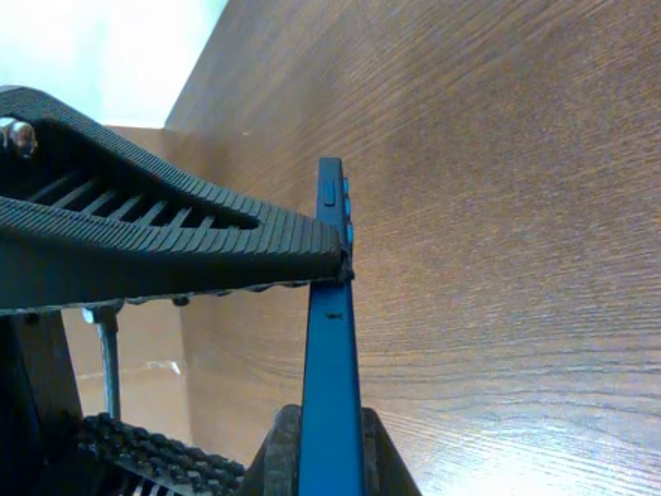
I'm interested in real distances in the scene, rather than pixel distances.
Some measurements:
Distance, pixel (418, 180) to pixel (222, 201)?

It's about 21.3cm.

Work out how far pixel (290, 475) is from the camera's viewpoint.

Maybe 6.8cm.

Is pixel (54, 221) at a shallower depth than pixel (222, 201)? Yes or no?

yes

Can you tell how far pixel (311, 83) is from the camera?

Depth: 39.9cm.

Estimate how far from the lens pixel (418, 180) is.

Close to 28.7cm.

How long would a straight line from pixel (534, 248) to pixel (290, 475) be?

Roughly 18.3cm in a straight line.

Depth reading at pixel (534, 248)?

It's about 21.9cm away.

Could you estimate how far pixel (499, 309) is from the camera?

It's 23.7cm away.

